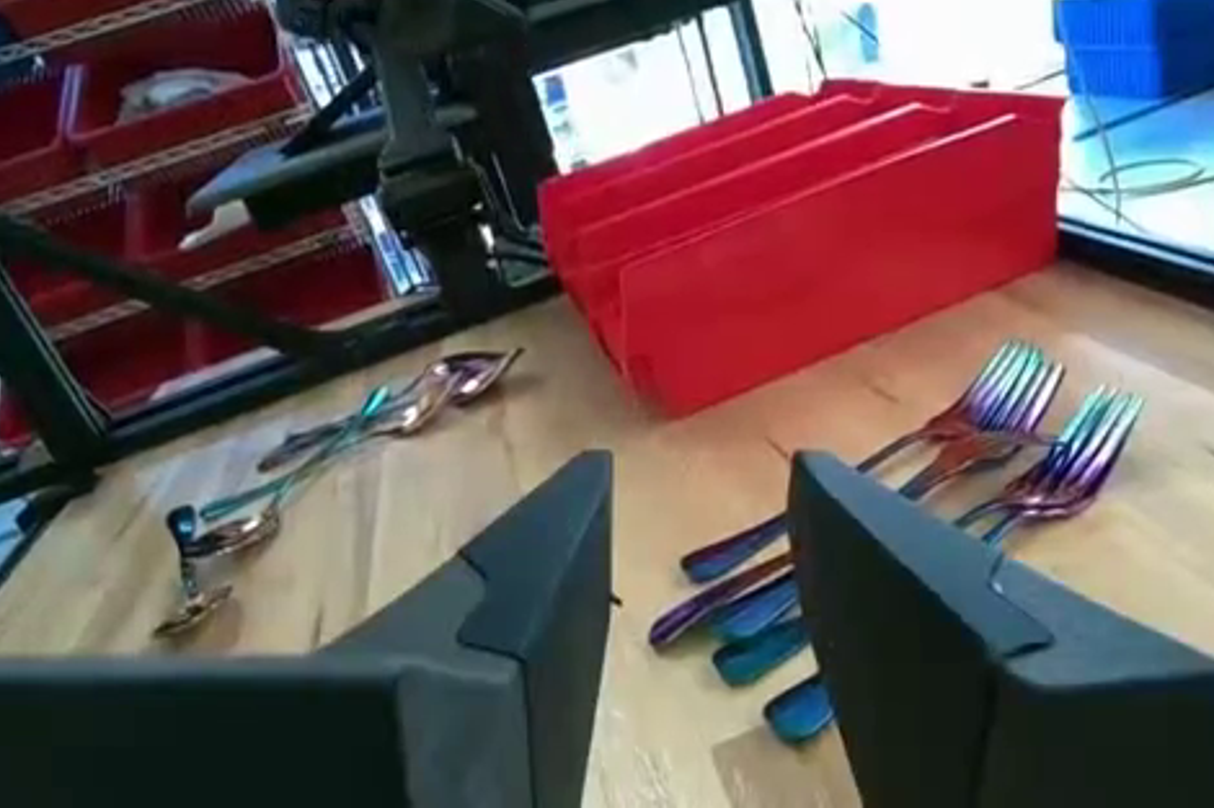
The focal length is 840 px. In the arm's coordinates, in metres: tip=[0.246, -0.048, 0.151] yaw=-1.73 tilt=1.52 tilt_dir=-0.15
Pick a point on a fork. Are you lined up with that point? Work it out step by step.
Fork: at (1052, 489)
Spot straight below the gripper: below the picture
Gap right in the picture ~ 0.115 m
Gap up in the picture ~ 0.186 m
Picture right, in the arm's axes = (cos(yaw), sin(yaw)) = (cos(-1.73), sin(-1.73)) = (-0.159, -0.987)
Picture up, in the arm's axes = (-sin(yaw), cos(yaw)) = (0.987, -0.159)
Move = gap right * picture right + gap up * picture up = 0.115 * (-0.159, -0.987) + 0.186 * (0.987, -0.159) = (0.165, -0.143) m
Target = tip + move = (0.246, -0.048) + (0.165, -0.143) = (0.411, -0.191) m
Distance to move = sqrt(0.165**2 + (-0.143)**2) = 0.218 m
Lined up (within 0.02 m)? 0.218 >= 0.02, so no
